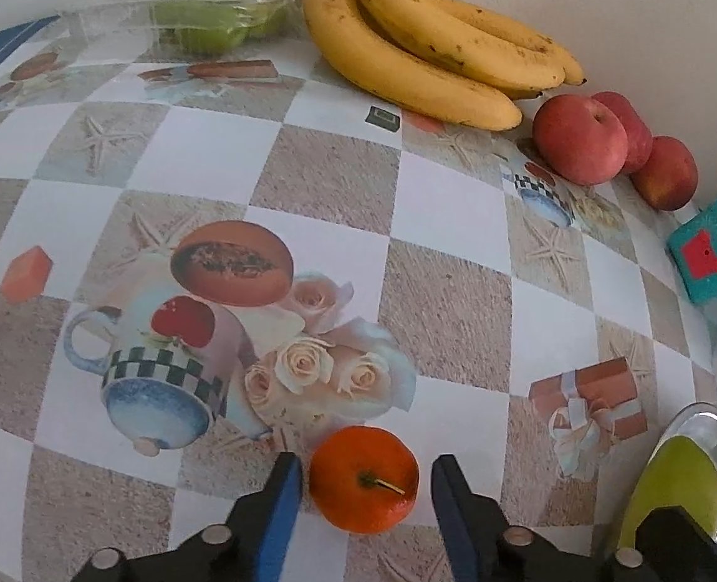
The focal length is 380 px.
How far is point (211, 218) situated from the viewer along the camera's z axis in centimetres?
16.2

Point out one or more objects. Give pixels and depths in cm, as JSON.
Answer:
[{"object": "orange tangerine", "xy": [364, 480], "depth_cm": 10.6}]

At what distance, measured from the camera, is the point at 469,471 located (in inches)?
5.58

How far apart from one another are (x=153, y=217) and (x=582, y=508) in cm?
25.1

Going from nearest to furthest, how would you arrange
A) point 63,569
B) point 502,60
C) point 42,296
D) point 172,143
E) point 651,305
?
1. point 63,569
2. point 42,296
3. point 172,143
4. point 502,60
5. point 651,305

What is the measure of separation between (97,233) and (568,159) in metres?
0.29

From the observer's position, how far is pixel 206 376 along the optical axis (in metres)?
0.13

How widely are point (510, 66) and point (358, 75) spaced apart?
9.7cm

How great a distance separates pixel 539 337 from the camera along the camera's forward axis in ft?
0.59

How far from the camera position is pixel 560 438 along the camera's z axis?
15.8 centimetres

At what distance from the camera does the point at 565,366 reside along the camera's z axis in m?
0.18

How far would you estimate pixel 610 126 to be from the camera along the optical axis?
0.22 meters

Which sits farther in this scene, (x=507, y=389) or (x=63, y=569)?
(x=507, y=389)

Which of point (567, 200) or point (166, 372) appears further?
point (567, 200)

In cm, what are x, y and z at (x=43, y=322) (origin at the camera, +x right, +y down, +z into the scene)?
(-13.5, 0.6, 12.3)

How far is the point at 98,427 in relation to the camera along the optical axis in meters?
0.11

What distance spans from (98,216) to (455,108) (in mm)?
210

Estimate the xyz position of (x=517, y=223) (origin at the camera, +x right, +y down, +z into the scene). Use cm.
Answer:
(9.2, -4.2, 20.9)
